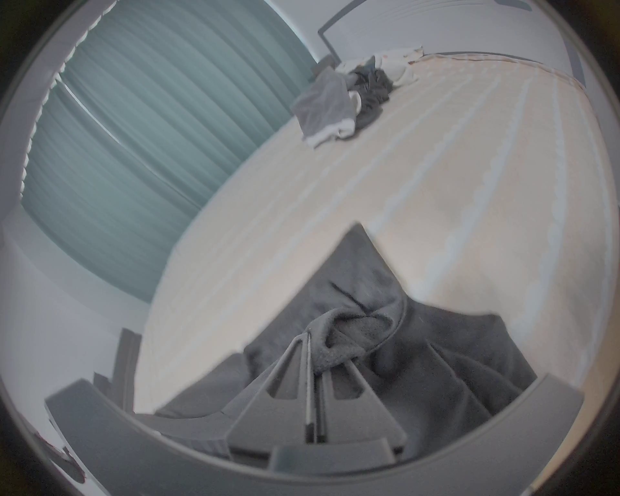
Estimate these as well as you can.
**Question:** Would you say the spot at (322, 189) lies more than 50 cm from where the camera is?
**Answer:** no

